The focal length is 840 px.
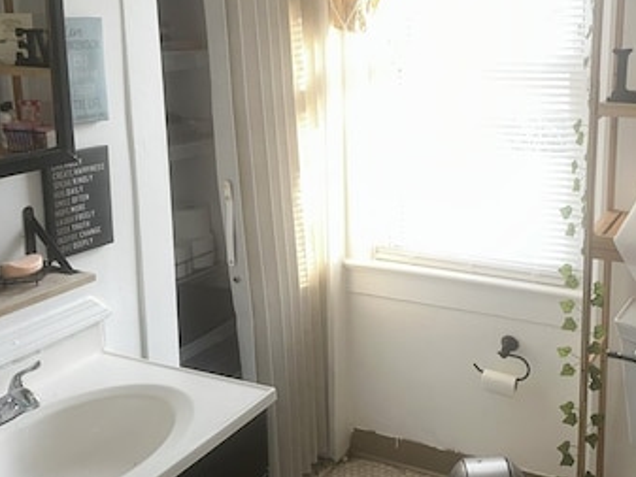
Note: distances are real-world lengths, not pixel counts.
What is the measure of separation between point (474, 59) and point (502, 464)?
121 centimetres

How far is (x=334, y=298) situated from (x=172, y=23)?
104 cm

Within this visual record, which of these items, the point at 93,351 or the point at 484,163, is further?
the point at 484,163

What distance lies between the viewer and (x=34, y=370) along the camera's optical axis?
1.85m

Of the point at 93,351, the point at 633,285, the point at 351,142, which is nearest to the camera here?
the point at 93,351

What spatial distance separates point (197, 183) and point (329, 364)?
774mm

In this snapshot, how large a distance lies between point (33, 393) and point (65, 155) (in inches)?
19.5

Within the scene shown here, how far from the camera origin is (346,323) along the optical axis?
2975mm

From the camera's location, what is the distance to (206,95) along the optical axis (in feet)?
8.74

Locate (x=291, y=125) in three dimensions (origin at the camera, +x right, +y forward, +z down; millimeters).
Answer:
(-77, 2544, -344)

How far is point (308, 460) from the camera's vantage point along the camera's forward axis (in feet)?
9.56

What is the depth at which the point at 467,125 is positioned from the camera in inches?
103

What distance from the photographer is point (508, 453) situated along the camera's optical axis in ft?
9.16

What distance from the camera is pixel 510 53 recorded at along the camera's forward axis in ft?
8.15

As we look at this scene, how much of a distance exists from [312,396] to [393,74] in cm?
112

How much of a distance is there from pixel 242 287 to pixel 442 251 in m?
0.69

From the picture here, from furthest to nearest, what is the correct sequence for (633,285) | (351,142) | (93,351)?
(351,142)
(633,285)
(93,351)

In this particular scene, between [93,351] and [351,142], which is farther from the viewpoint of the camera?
[351,142]

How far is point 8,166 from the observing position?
5.45 ft

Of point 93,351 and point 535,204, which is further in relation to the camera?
point 535,204

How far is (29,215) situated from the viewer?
5.96ft

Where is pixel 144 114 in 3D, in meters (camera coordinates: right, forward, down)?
(-0.41, 2.05, -0.30)

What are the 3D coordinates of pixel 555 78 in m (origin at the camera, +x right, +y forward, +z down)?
(0.71, 2.43, -0.48)
